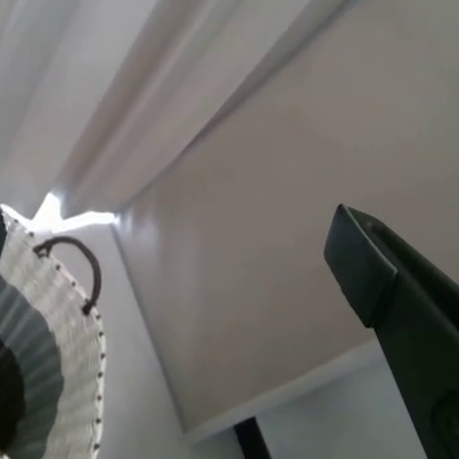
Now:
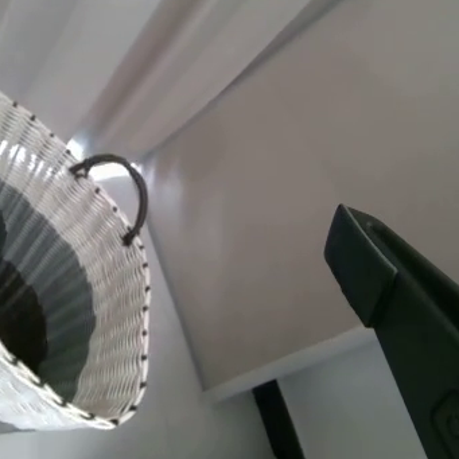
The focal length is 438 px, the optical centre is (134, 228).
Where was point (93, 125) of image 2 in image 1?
[68, 181]
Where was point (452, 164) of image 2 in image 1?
[392, 215]
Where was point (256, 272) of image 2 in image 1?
[226, 316]
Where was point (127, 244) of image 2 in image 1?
[86, 314]
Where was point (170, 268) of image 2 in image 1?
[148, 312]
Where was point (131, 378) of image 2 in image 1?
[87, 440]
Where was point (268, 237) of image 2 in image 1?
[236, 282]
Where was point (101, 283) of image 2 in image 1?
[67, 346]
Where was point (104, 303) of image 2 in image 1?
[70, 365]
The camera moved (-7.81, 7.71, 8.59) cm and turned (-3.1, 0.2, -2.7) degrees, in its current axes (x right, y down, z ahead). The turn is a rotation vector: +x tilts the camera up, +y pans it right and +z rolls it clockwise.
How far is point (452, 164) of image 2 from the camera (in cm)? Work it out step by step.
In image 1: (392, 215)
Lens distortion: too large to triangulate
Depth by eye ≈ 89.1 cm
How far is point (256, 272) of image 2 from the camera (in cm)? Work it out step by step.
In image 1: (226, 316)
Lens distortion: small
Without the rotation = (226, 316) rotated by (3.1, -0.2, 2.7) degrees = (220, 296)
Shift in x = 220 − 256 = -36 px
Pixels from centre = 220 − 134 = 86 px
Depth = (focal length × move right − pixels from centre × move ahead) ÷ shift = (438 × (-7.81) − 86 × 8.59) ÷ (-36) = (-3420.78 − 738.74) ÷ (-36) = -4159.52 ÷ (-36) = 115.5 cm
